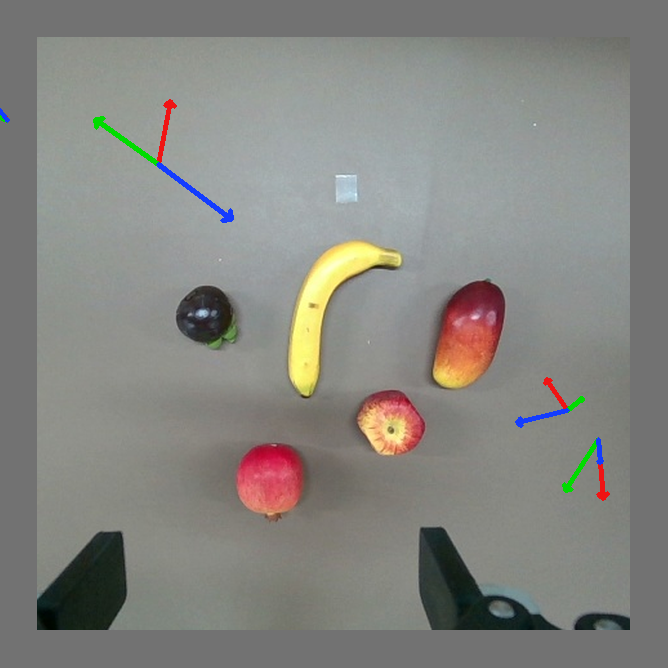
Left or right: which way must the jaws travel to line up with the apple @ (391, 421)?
right
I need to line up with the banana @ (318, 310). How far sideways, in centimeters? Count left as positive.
-2.3
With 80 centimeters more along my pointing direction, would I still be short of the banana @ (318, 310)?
No.
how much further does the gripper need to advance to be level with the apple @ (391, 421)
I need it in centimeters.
36.2
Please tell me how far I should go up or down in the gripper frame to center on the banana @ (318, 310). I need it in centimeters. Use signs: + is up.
7.3
